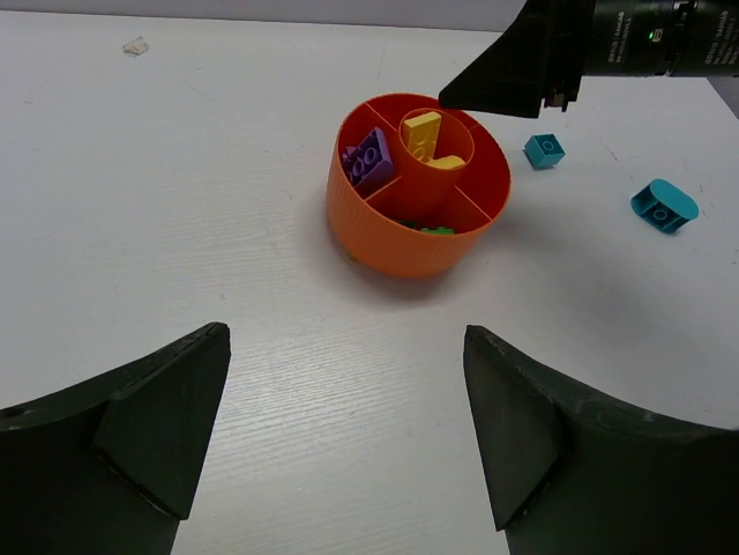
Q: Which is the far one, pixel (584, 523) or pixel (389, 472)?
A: Pixel (389, 472) is further.
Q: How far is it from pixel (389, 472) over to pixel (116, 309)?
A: Looks like 25 centimeters.
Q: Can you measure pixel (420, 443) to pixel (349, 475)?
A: About 6 centimeters.
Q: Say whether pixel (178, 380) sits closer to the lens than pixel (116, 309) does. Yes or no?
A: Yes.
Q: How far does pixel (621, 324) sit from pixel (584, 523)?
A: About 45 centimeters.
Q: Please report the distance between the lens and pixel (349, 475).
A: I'd estimate 34 centimeters.
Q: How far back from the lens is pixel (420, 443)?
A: Depth: 36 centimeters.
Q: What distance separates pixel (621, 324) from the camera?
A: It's roughly 46 centimeters from the lens.
